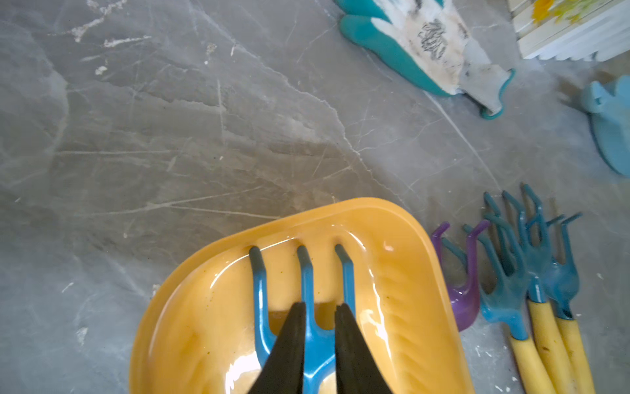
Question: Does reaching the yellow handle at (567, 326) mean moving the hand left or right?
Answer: right

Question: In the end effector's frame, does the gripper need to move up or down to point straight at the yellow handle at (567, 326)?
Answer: down

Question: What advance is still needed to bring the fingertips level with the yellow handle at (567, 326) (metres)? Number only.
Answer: 0.093

